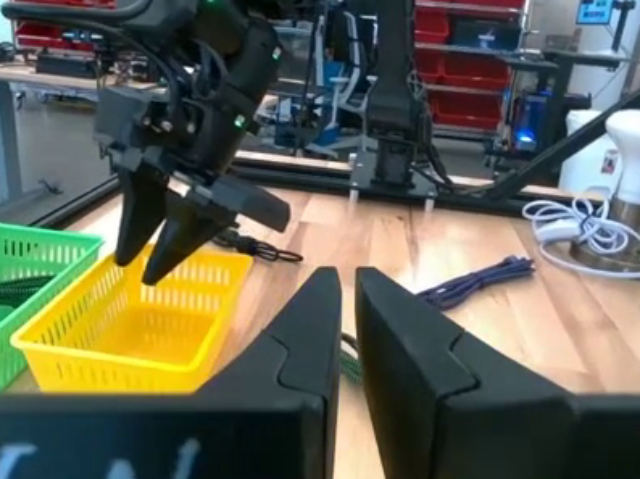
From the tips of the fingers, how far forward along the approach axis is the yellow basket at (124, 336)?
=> In the gripper's forward direction, the gap from the tips to the yellow basket at (124, 336) measures 0.261 metres.
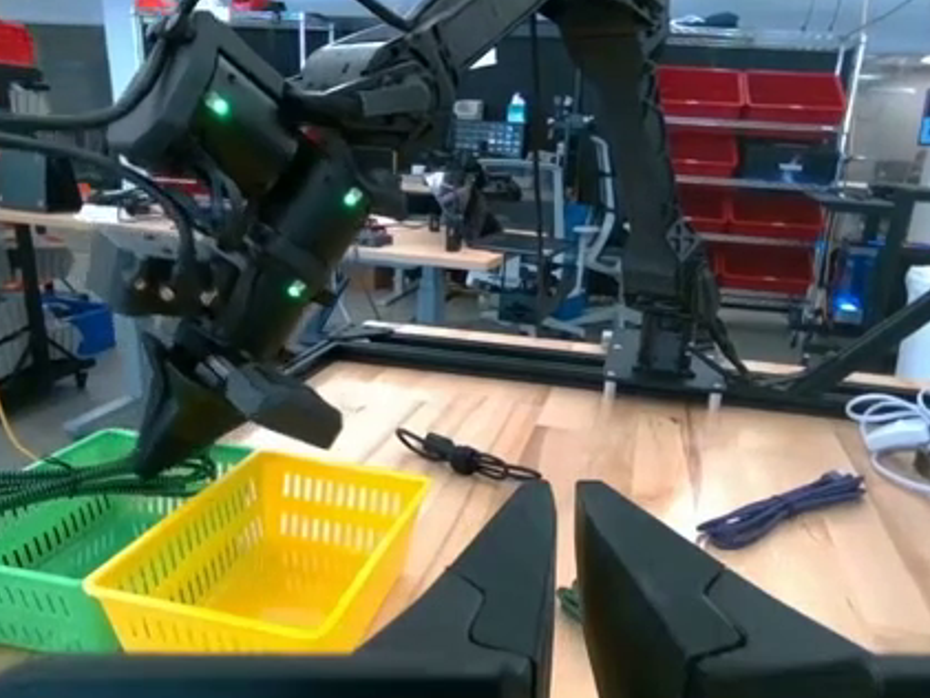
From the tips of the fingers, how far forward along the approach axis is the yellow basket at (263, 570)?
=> In the gripper's forward direction, the gap from the tips to the yellow basket at (263, 570) measures 0.274 metres.
